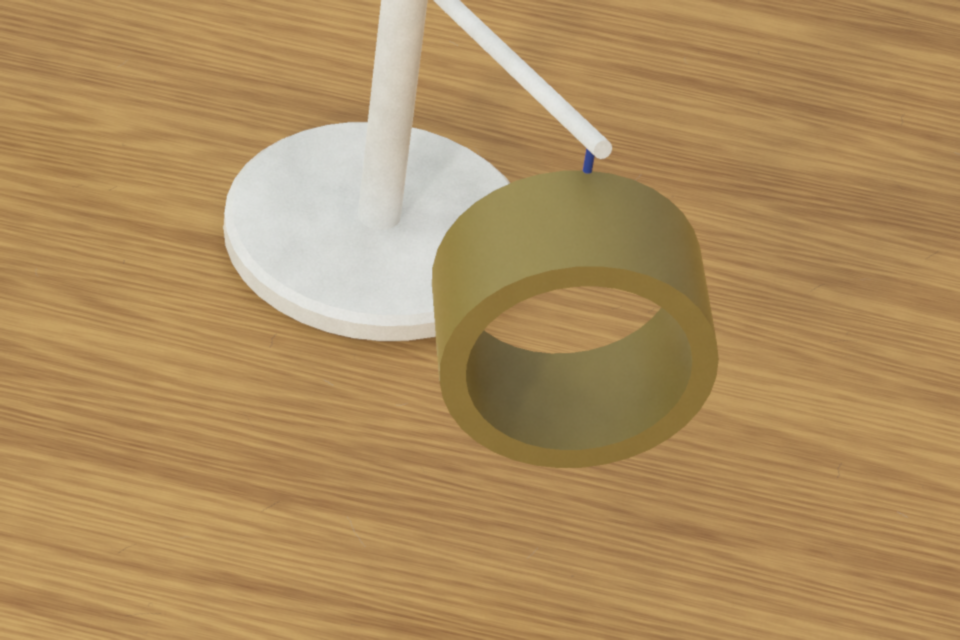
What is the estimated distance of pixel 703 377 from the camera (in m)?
1.045

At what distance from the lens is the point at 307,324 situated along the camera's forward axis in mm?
1226

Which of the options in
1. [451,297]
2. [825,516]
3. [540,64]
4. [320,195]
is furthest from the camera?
[540,64]

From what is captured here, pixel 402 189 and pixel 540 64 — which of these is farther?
pixel 540 64

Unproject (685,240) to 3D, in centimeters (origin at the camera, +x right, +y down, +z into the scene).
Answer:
(6.9, -2.7, 104.6)

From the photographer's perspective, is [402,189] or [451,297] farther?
[402,189]

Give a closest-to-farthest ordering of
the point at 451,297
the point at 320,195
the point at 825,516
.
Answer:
the point at 451,297
the point at 825,516
the point at 320,195

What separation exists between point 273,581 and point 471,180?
0.754ft

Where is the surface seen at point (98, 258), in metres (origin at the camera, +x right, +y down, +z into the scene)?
(-0.153, -0.025, 1.245)

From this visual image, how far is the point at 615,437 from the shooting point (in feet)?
3.495

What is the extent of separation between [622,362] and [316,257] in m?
0.194

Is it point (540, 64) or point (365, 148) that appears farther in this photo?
point (540, 64)

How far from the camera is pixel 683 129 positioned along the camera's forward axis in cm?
134.7

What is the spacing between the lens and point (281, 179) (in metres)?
1.272

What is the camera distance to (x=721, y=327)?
1256 millimetres

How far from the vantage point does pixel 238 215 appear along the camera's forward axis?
1253 mm

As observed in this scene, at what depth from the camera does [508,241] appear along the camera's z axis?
1024mm

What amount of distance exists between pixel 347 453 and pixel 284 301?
0.256 feet

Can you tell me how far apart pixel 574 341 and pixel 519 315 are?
25 mm

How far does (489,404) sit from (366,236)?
0.207 m

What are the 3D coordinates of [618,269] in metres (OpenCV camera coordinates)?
(0.045, -0.016, 1.008)

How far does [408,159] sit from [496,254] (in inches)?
10.75

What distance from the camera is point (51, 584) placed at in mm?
1116
